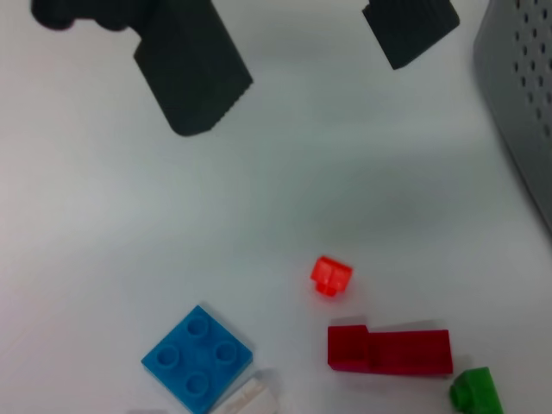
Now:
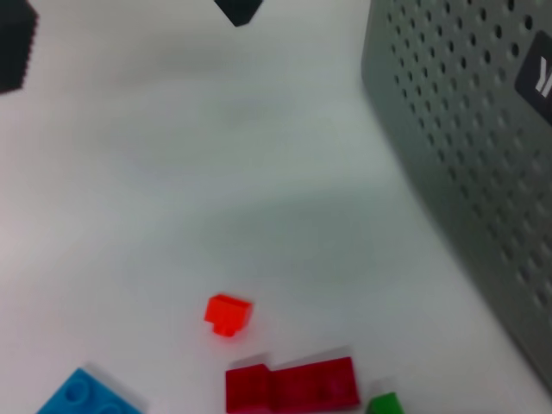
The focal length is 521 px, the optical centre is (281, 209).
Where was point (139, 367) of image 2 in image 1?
[248, 313]
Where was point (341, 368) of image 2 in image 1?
[438, 339]
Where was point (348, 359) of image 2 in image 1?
[446, 331]
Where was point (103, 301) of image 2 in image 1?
[217, 249]
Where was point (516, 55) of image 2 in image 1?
out of view
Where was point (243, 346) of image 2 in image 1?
[343, 306]
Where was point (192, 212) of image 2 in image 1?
[299, 177]
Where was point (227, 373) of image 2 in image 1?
[329, 328]
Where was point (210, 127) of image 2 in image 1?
[318, 95]
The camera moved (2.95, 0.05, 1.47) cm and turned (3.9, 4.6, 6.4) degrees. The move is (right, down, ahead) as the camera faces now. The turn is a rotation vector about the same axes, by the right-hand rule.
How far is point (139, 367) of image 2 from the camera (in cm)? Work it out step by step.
Match in image 1: (248, 313)
Lens distortion: small
With the camera's turn undone = (248, 313) rotated by (-3.9, -4.6, -6.4) degrees = (219, 357)
Parallax in x = 219 - 139 = 80 px
Pixels from centre = 219 - 281 = -62 px
Depth = (focal length * move right - pixels from centre * move ahead) / parallax = (521 * 2.95 - (-62) * 1.47) / 80 = (1536.95 - (-91.14)) / 80 = 1628.09 / 80 = 20.4 cm
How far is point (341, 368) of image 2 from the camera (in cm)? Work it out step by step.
Match in image 1: (438, 339)
Lens distortion: small
With the camera's turn undone = (438, 339) rotated by (-3.9, -4.6, -6.4) degrees = (411, 358)
Parallax in x = 411 - 341 = 70 px
Pixels from centre = 411 - 281 = 130 px
Depth = (focal length * move right - pixels from centre * move ahead) / parallax = (521 * 2.95 - 130 * 1.47) / 70 = (1536.95 - 191.1) / 70 = 1345.85 / 70 = 19.2 cm
